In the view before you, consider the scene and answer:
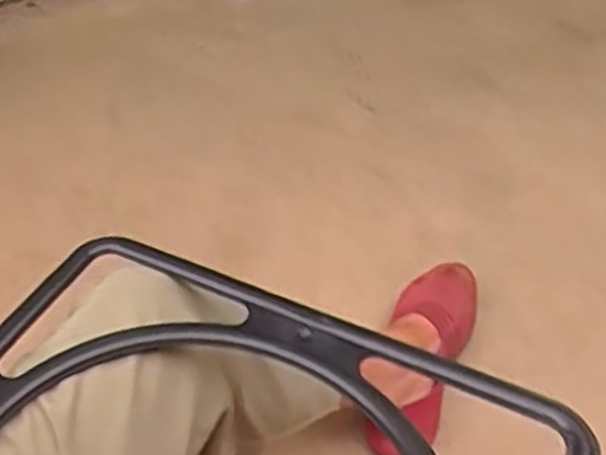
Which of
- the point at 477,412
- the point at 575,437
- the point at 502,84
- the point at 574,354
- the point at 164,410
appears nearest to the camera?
the point at 575,437

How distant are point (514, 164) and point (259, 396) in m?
0.734

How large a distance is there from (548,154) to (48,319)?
89.9 cm

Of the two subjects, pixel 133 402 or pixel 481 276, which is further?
pixel 481 276

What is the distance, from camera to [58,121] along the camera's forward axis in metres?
1.048

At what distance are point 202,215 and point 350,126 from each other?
0.280m

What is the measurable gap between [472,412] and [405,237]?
0.276 m

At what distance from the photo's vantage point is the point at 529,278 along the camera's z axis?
3.400 feet

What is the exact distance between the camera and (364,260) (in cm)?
101.6

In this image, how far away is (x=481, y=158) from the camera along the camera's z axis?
1177 mm

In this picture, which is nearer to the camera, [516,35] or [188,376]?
[188,376]

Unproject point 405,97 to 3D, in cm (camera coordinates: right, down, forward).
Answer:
(16.0, -20.7, 125.4)

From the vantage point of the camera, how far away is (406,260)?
1.012 metres

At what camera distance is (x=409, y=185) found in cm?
111.8

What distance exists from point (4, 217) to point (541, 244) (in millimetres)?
704

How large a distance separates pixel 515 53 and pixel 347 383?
39.46 inches

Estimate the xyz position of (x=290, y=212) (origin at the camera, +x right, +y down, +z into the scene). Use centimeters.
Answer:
(-1.8, -2.1, 105.0)

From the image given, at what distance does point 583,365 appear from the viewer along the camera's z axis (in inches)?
37.42

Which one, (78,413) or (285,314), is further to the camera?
(285,314)

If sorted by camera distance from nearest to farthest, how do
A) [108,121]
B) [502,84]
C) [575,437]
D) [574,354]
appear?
[575,437]
[574,354]
[108,121]
[502,84]

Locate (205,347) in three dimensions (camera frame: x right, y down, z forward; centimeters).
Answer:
(-5.8, 7.1, 46.8)

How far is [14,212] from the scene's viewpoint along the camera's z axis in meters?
0.986

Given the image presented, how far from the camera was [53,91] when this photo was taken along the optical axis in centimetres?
107.6
